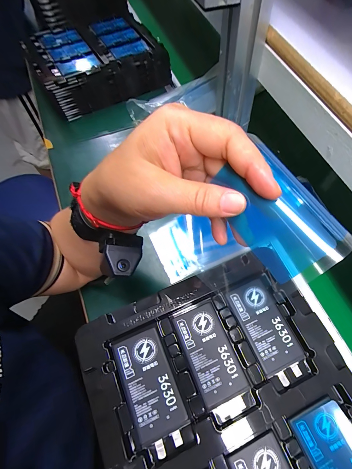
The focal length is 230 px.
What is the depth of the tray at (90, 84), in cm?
54.1
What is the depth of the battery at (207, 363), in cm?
21.5
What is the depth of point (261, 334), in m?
0.224
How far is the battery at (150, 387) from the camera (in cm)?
20.4
